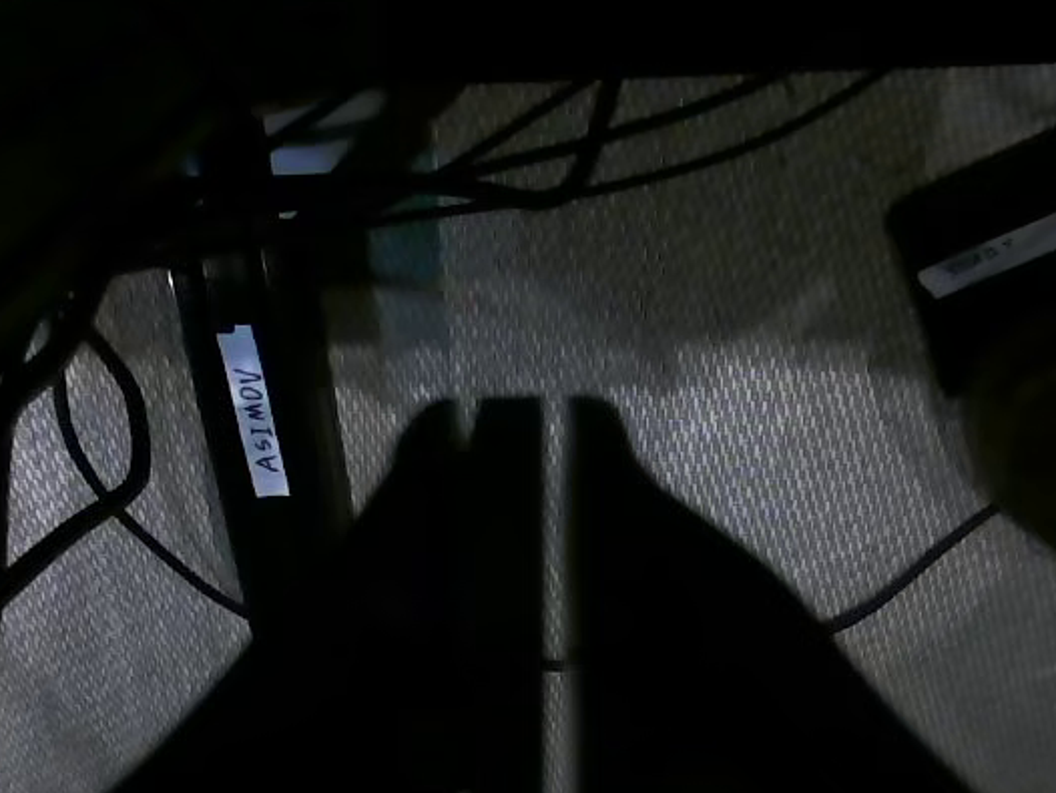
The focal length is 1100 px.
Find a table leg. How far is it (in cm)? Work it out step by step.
Location: (255, 414)
Endpoints: (206, 440), (335, 412)
Apparent size = sqrt((335 - 206)**2 + (440 - 412)**2) = 132 px
True size ~ 6.7 cm
Depth = focal length * true size / apparent size = 1100 * 6.7 / 132 = 55.8 cm
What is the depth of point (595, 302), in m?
0.57
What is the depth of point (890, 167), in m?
0.55
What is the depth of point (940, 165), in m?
0.55
